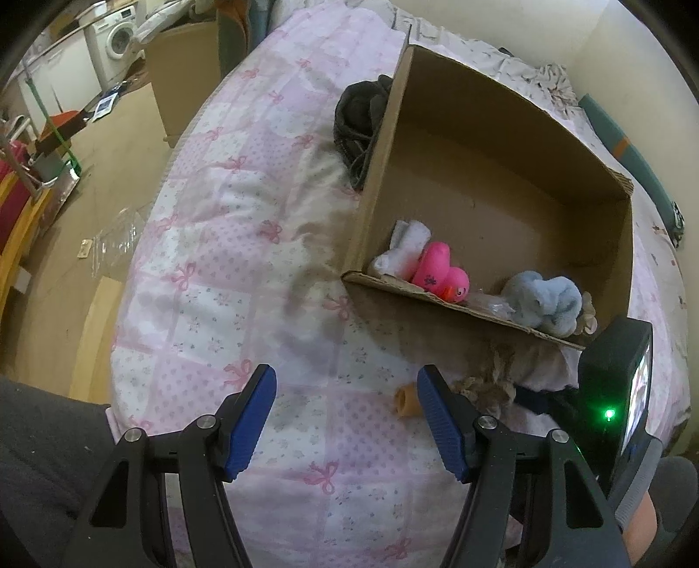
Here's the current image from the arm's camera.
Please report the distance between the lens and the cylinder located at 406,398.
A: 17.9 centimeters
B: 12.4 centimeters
A
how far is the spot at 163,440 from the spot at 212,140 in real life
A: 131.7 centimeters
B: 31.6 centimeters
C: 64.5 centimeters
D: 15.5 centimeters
B
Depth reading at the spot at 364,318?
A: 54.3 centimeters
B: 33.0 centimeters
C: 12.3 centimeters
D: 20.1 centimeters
D
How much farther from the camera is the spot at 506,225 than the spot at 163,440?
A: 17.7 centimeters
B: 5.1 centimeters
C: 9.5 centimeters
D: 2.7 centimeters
A
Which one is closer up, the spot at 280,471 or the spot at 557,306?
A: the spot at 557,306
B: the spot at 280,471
B
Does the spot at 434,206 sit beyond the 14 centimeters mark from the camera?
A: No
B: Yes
B
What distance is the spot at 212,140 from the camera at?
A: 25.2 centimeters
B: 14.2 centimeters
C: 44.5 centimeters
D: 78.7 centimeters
A
